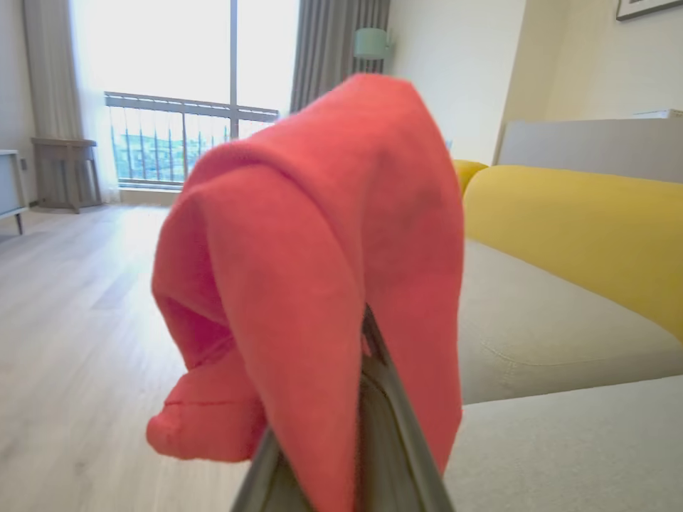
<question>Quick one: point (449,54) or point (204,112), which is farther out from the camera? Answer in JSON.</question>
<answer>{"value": "point (204,112)"}</answer>
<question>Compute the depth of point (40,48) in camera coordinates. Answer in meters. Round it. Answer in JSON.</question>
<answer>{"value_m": 2.7}</answer>
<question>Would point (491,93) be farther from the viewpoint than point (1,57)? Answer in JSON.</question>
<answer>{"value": false}</answer>
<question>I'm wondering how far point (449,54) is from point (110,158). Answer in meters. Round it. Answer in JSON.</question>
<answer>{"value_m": 3.0}</answer>
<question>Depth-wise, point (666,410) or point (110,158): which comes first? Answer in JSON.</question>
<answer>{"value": "point (666,410)"}</answer>
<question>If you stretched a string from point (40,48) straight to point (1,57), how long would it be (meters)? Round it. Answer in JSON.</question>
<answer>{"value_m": 0.3}</answer>
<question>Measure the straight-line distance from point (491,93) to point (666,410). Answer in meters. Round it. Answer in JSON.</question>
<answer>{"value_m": 2.0}</answer>
